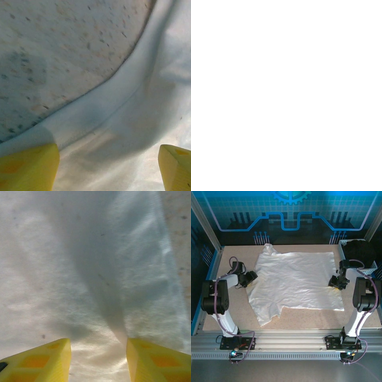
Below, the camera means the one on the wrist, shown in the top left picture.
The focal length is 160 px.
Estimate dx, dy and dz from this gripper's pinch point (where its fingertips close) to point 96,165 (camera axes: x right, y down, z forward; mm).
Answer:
(-7, 17, 20)

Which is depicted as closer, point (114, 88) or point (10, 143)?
point (10, 143)

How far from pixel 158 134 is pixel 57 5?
0.120m

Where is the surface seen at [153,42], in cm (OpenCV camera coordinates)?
(4.7, -4.3, 12.1)

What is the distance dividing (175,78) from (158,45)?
0.033 meters

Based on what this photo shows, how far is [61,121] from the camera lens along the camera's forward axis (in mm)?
98

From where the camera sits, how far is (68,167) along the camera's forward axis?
104mm

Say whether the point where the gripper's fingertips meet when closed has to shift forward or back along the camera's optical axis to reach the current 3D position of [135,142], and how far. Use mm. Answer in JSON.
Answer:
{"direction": "forward", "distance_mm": 32}

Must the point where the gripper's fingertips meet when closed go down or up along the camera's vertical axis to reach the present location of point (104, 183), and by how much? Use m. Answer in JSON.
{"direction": "down", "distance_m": 0.033}

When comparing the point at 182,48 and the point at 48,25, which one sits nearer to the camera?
the point at 48,25

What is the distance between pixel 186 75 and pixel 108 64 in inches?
3.21

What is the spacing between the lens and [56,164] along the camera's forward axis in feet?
0.313

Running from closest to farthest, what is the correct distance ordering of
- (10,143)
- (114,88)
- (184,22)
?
1. (10,143)
2. (114,88)
3. (184,22)

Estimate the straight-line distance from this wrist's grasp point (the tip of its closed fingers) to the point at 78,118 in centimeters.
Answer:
2.8

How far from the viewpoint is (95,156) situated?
11.2 cm

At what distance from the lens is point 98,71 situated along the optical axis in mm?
104

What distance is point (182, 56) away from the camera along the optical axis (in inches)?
5.28

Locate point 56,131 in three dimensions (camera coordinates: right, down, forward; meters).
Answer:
(-0.024, 0.022, 0.098)

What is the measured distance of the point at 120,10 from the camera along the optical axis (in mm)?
105

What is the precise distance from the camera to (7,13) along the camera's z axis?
0.262ft

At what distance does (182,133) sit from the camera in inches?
5.83

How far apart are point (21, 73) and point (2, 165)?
0.148ft

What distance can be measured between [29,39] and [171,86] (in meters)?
0.114

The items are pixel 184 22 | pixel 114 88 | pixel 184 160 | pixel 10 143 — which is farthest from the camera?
pixel 184 22

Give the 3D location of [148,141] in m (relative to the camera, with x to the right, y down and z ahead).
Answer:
(0.045, 0.040, 0.130)

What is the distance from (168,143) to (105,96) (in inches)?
3.34

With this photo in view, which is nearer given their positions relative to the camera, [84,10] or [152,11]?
[84,10]
